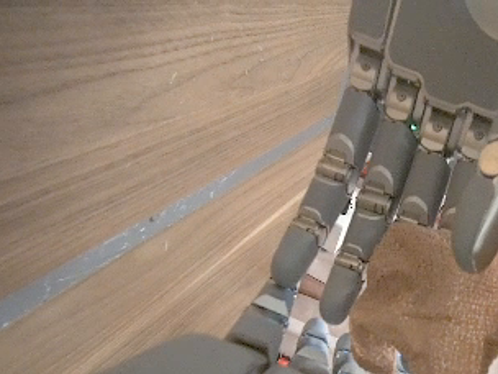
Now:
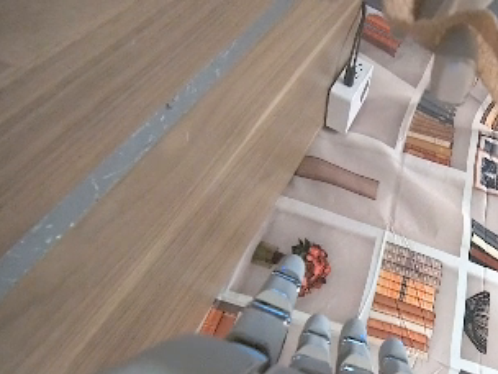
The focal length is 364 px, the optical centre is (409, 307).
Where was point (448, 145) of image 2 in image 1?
hidden
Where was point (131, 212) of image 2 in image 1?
[83, 314]
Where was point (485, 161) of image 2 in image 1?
hidden
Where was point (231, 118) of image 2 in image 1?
[218, 233]
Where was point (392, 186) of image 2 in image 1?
hidden
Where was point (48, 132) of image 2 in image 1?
[6, 234]
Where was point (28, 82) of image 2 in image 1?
out of view
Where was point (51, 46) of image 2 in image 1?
[36, 162]
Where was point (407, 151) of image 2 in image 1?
hidden
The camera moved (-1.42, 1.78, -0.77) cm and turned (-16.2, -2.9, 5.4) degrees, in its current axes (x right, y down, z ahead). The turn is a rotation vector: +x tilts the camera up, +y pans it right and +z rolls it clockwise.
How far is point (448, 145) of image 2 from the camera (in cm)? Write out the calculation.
Same point in image 1: hidden, so can't triangulate
Depth ~ 80.2 cm
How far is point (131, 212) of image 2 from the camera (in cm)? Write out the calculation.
Same point in image 1: (83, 314)
Lens distortion: small, but non-square pixels can throw off triangulation
Depth ~ 28.3 cm
